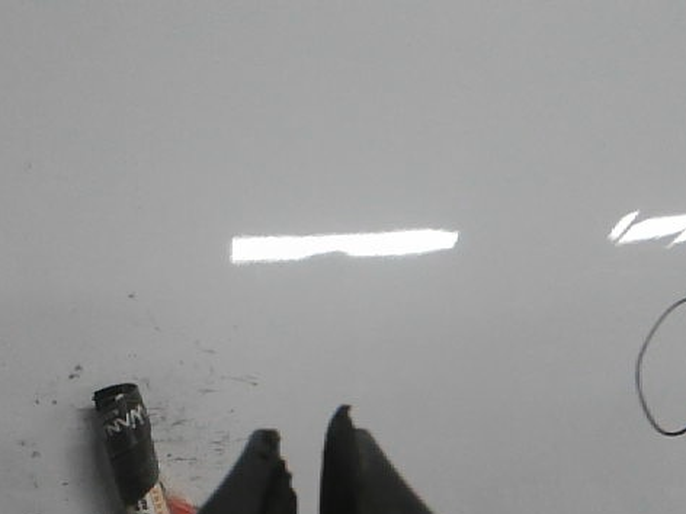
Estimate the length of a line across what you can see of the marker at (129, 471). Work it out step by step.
Actual size: about 1.8 cm
Endpoints: (113, 476), (157, 465)
Apparent size = sqrt((157 - 113)^2 + (476 - 465)^2) = 45 px
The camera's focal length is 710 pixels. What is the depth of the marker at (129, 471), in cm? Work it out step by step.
Depth = focal length * actual size / apparent size = 710 * 1.8 / 45 = 28.4 cm
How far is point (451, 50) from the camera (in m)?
0.339
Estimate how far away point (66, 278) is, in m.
0.318
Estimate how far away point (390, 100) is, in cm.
33.7
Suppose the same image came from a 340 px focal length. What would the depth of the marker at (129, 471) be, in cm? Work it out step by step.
Depth = focal length * actual size / apparent size = 340 * 1.8 / 45 = 13.6 cm
